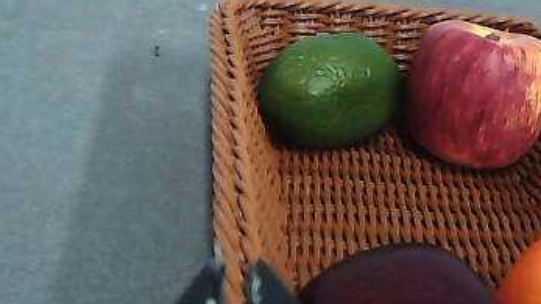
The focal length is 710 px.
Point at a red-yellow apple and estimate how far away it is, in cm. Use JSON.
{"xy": [480, 84], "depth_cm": 33.0}
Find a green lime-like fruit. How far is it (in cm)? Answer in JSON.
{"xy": [328, 91], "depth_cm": 33.6}
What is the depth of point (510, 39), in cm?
34.4
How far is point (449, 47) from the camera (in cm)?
34.3
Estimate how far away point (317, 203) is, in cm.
32.8
